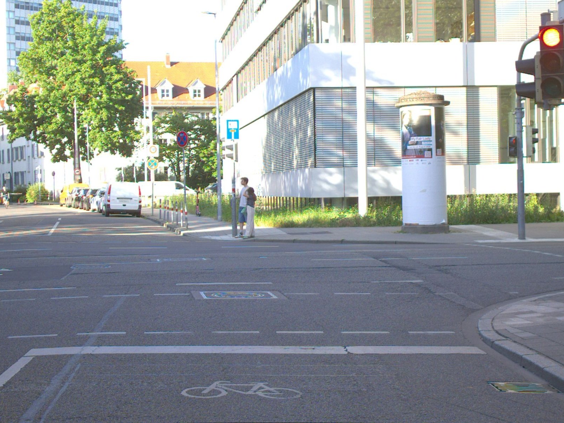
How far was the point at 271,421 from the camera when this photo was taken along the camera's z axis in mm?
8023

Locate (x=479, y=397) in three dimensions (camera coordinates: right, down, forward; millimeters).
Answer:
(1497, 1404, 9188)

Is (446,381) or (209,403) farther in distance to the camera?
(446,381)

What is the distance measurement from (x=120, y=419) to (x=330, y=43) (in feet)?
130

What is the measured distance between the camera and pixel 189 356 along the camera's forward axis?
10965mm

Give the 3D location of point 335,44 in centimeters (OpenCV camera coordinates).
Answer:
(207, -646, 4690)

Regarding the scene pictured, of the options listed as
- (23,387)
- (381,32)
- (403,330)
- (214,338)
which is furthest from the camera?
(381,32)

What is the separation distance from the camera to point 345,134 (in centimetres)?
4715

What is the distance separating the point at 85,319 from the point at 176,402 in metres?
5.55

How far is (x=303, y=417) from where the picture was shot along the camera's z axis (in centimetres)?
823

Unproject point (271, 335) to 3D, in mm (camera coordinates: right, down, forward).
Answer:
(-107, 1283, 12607)

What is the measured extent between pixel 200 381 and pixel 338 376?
1189mm

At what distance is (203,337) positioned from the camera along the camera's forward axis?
12440 mm

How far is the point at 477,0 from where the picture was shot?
47767mm

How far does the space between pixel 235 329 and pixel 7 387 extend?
158 inches

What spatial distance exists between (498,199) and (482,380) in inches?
1232

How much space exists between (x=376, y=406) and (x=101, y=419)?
6.59 feet

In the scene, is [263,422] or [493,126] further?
[493,126]

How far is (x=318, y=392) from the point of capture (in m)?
9.27

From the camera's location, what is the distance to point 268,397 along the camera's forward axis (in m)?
9.01

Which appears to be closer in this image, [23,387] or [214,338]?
[23,387]

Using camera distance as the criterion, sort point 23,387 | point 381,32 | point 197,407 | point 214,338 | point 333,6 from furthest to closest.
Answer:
point 333,6 → point 381,32 → point 214,338 → point 23,387 → point 197,407

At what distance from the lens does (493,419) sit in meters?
8.40
